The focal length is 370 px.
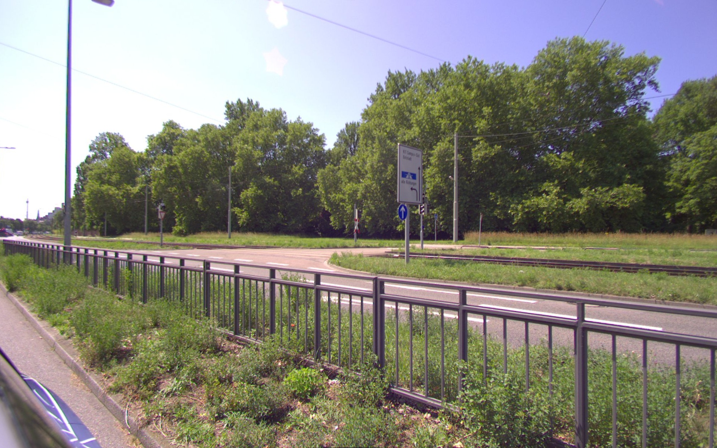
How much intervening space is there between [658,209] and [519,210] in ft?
50.7

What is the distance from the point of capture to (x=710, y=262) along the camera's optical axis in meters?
14.7

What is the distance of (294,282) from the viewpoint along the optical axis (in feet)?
37.0

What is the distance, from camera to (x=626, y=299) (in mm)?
8499

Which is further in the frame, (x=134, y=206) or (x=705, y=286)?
(x=134, y=206)

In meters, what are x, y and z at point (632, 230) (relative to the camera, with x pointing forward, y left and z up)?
(37.53, -28.11, -0.73)

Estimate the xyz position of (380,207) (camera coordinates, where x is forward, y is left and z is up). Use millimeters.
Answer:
(47932, -3531, 1939)

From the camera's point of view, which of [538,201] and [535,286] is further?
[538,201]

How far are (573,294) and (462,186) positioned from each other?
33.4 metres

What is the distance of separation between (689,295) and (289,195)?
200ft

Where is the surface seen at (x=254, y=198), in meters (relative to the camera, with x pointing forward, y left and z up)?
(60.56, 16.03, 3.90)

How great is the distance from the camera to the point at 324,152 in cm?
7318

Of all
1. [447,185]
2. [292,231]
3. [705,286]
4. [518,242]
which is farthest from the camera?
[292,231]

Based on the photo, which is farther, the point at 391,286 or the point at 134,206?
the point at 134,206

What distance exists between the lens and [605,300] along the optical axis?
864 cm

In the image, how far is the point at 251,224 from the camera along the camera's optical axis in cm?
6349

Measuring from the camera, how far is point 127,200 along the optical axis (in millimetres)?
79103

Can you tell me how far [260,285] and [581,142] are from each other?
41.1m

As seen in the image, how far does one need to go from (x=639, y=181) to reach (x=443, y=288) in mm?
38731

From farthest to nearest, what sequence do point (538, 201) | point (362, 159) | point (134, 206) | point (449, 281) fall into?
1. point (134, 206)
2. point (362, 159)
3. point (538, 201)
4. point (449, 281)

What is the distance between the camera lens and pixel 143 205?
3126 inches

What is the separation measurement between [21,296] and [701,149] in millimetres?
64968

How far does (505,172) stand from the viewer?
41997 millimetres
